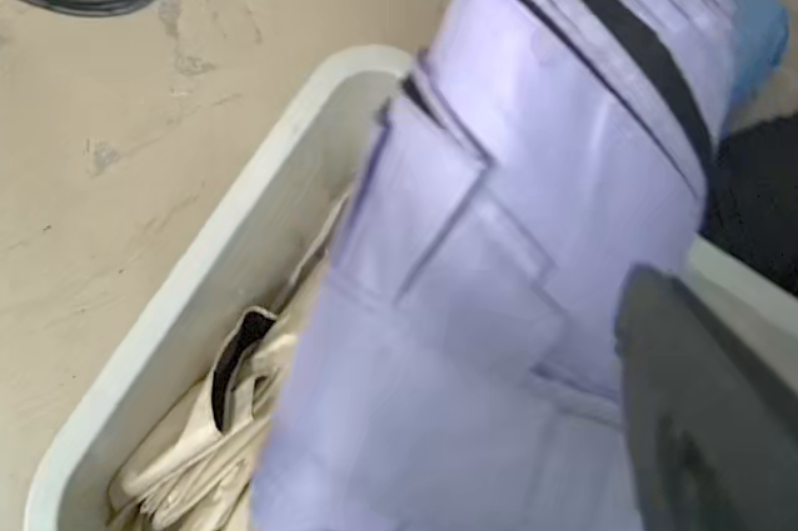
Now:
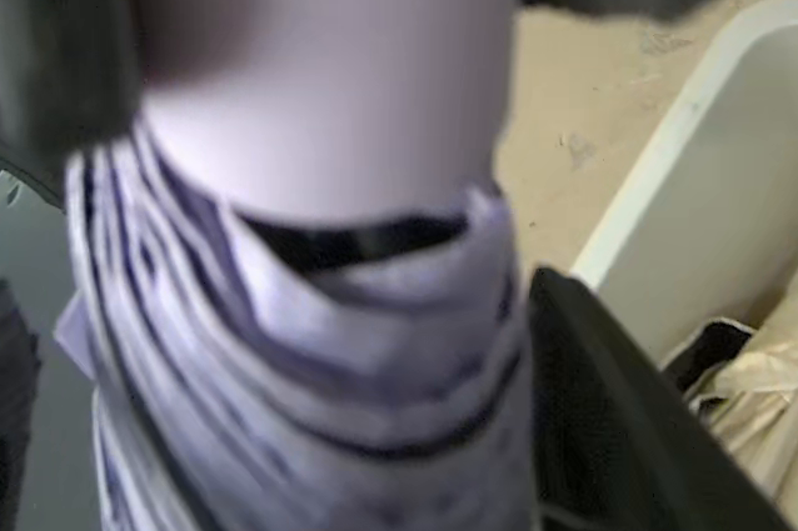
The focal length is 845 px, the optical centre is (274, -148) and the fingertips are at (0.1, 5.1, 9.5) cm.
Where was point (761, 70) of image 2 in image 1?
[338, 101]
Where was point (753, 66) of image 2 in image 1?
[335, 98]
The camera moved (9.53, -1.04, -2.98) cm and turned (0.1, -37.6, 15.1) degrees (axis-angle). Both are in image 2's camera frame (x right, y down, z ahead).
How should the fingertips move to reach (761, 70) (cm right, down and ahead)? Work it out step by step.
Match in image 1: (338, 101)
Lens distortion: small
With the camera's turn undone = (338, 101) rotated by (-0.1, 37.6, -15.1) degrees = (1129, 68)
Shift in x = 1129 - 761 = 368 px
Pixels from centre = 1129 - 274 = 855 px
Depth = (focal length · move right - pixels from centre · move ahead) / shift = (845 · 9.53 - 855 · (-2.98)) / 368 = (8052.85 - (-2547.9)) / 368 = 10600.75 / 368 = 28.8 cm
Right of the camera ≈ 16.6 cm
Down from the camera ≈ 7.0 cm
From the fingertips = (right, down, depth) - fingertips = (16.6, 7.0, 28.8) - (0.1, 5.1, 9.5) = (16.5, 1.9, 19.3) cm
Is that point where the fingertips would close? no
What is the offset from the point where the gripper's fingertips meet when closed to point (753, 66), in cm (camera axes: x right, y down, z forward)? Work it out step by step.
Match in image 1: (335, 98)
Lens distortion: small
With the camera's turn undone = (335, 98) rotated by (-0.1, 37.6, -15.1) degrees = (1122, 65)
Shift in x = 1122 - 753 = 369 px
Pixels from centre = 1122 - 274 = 848 px
Depth = (focal length · move right - pixels from centre · move ahead) / shift = (845 · 9.53 - 848 · (-2.98)) / 369 = (8052.85 - (-2527.04)) / 369 = 10579.89 / 369 = 28.7 cm
Right of the camera ≈ 16.3 cm
Down from the camera ≈ 6.8 cm
From the fingertips = (right, down, depth) - fingertips = (16.3, 6.8, 28.7) - (0.1, 5.1, 9.5) = (16.2, 1.7, 19.2) cm
Is that point where the fingertips would close? no
